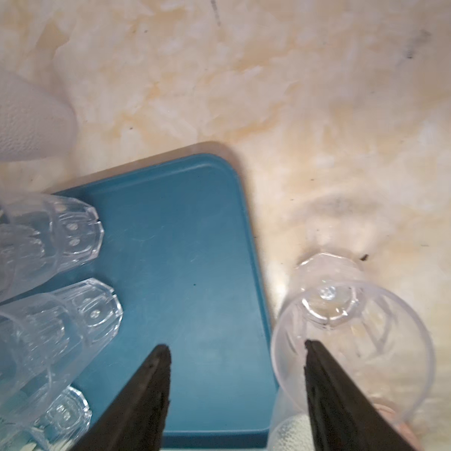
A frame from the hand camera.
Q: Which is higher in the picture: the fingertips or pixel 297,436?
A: In the picture, the fingertips appear higher than pixel 297,436.
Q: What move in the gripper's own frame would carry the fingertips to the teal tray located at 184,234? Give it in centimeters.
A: It's 5.0 centimetres to the left, 3.1 centimetres down and 15.2 centimetres forward in the gripper's frame.
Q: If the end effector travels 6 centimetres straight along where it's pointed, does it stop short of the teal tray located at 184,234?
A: yes
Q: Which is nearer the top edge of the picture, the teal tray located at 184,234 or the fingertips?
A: The teal tray located at 184,234 is closer to the top edge than the fingertips.
